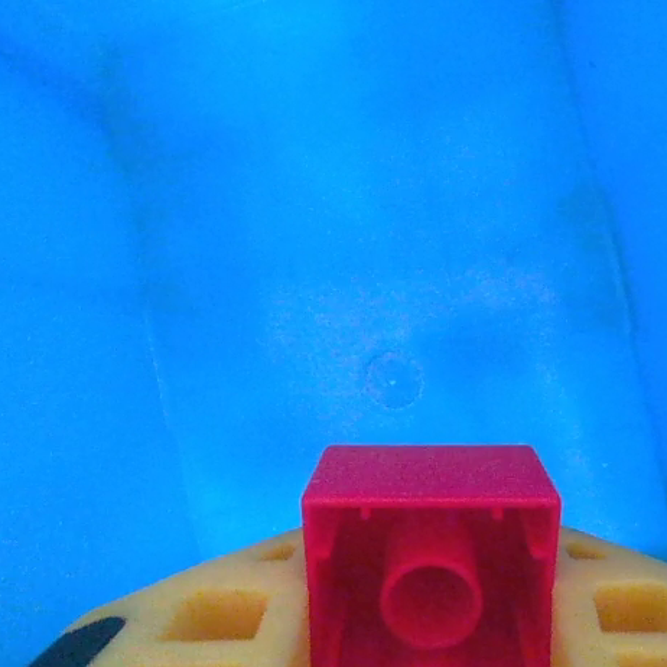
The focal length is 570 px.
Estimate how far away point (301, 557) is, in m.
0.08
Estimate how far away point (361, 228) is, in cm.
15.3
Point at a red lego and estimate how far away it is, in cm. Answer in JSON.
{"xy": [432, 540], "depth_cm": 6.6}
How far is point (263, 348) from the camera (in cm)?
15.5
